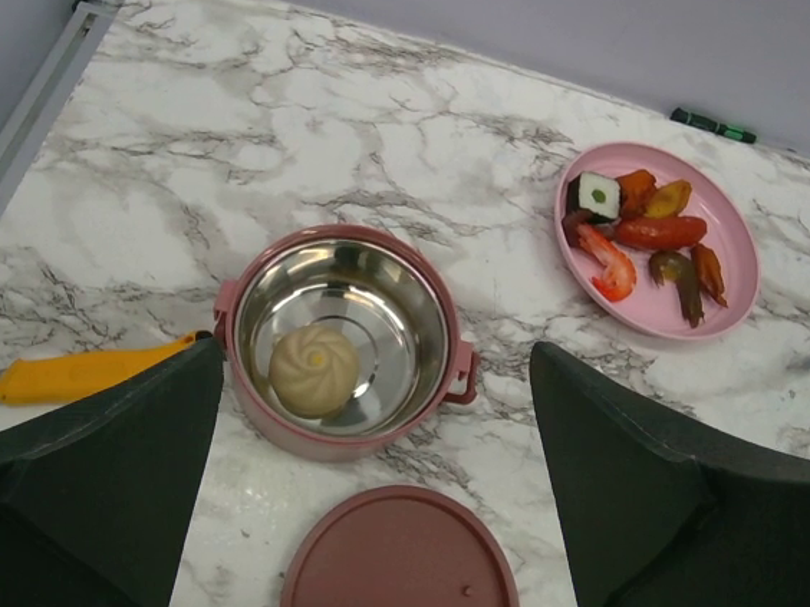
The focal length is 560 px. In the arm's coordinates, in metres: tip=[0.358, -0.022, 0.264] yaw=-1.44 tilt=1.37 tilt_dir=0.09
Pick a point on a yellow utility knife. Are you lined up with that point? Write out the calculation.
Yellow utility knife: at (72, 370)
Spot straight below the gripper: (300, 490)
Error right in the picture ≈ -0.146 m
Error up in the picture ≈ 0.062 m
Picture right, in the arm's axes = (cos(yaw), sin(yaw)) = (cos(-1.44), sin(-1.44)) = (0.130, -0.991)
Picture up, in the arm's axes = (-sin(yaw), cos(yaw)) = (0.991, 0.130)
Move = error right × picture right + error up × picture up = -0.146 × (0.130, -0.991) + 0.062 × (0.991, 0.130) = (0.042, 0.153) m
New position = tip + move = (0.358, -0.022) + (0.042, 0.153) = (0.400, 0.131) m
Distance to move = √(0.042² + 0.153²) = 0.159 m
Lined up (within 0.02 m)? 0.159 ≥ 0.02, so no
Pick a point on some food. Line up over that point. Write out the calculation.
Food: at (655, 230)
Spot straight below the gripper: (300, 490)
Error right in the picture ≈ 0.286 m
Error up in the picture ≈ 0.221 m
Picture right, in the arm's axes = (cos(yaw), sin(yaw)) = (cos(-1.44), sin(-1.44)) = (0.130, -0.991)
Picture up, in the arm's axes = (-sin(yaw), cos(yaw)) = (0.991, 0.130)
Move = error right × picture right + error up × picture up = 0.286 × (0.130, -0.991) + 0.221 × (0.991, 0.130) = (0.256, -0.255) m
New position = tip + move = (0.358, -0.022) + (0.256, -0.255) = (0.614, -0.277) m
Distance to move = √(0.256² + (-0.255)²) = 0.361 m
Lined up to begin with (within 0.02 m)? 0.361 ≥ 0.02, so no
